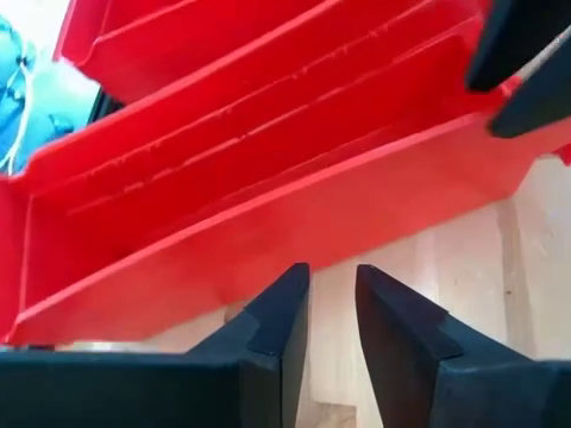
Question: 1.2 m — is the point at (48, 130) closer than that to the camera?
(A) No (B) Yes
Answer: A

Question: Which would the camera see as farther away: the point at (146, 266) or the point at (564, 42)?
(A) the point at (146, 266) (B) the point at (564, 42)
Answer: A

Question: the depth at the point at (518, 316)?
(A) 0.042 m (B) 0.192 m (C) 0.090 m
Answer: B

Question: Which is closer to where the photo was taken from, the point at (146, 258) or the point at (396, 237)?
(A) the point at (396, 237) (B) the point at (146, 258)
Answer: B

